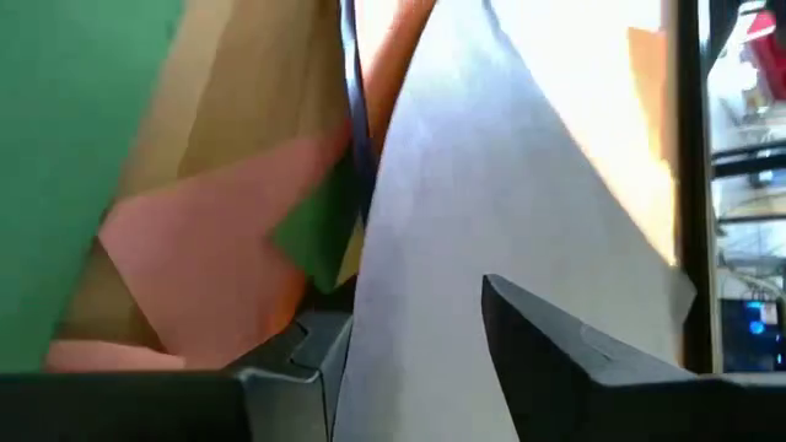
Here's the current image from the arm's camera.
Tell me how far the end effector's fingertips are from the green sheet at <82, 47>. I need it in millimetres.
I estimate 114 millimetres.
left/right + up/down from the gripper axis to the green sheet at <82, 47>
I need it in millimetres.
It's 93 millimetres to the left and 63 millimetres up in the gripper's frame.
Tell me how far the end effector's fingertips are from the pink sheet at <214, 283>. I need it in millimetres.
I estimate 63 millimetres.
